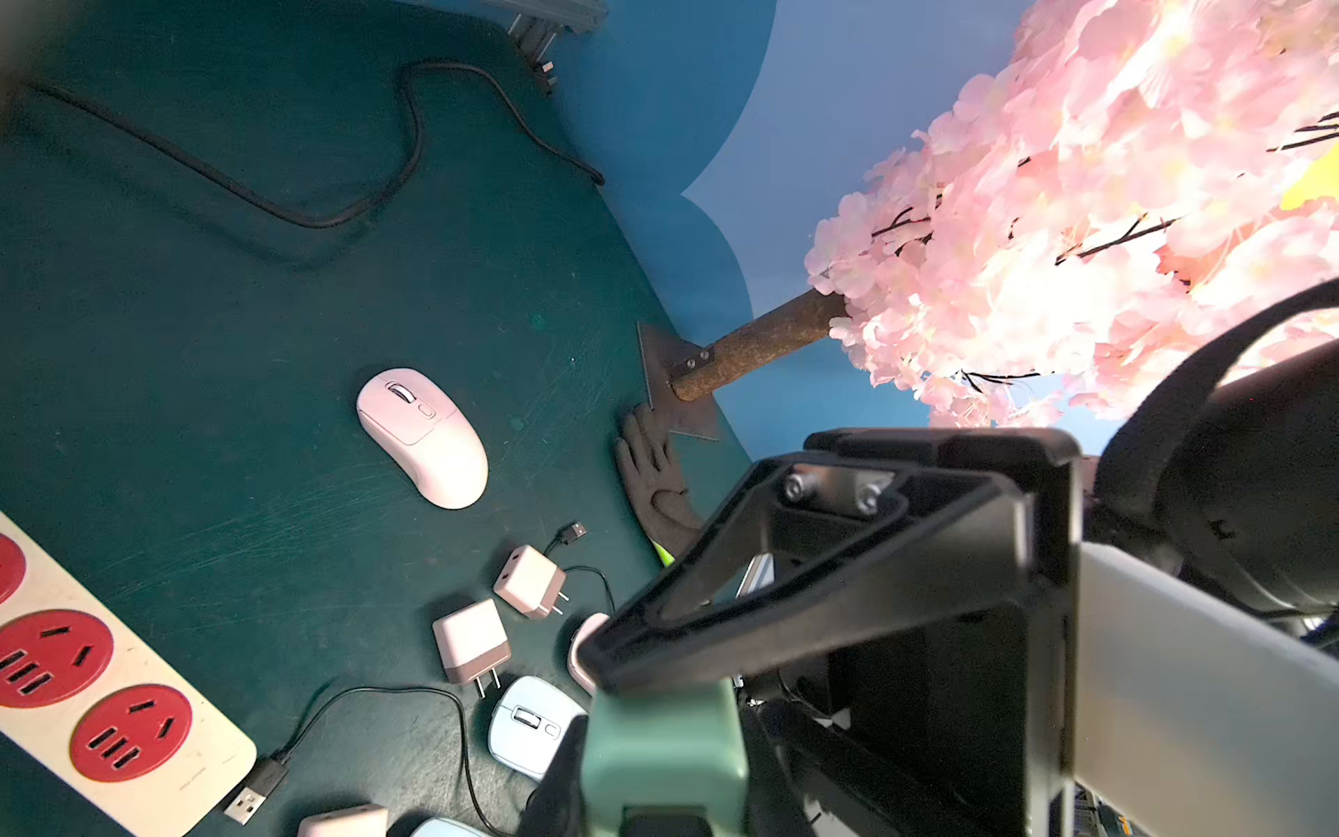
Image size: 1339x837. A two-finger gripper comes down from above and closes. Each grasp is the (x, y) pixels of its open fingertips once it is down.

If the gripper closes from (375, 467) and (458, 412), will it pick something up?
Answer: Yes

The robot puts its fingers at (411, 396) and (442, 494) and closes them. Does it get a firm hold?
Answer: No

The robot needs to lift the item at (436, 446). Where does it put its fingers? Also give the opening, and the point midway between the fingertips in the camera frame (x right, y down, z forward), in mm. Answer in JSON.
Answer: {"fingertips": [[375, 481], [471, 416]], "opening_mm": 90, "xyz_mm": [-179, -7, 360]}

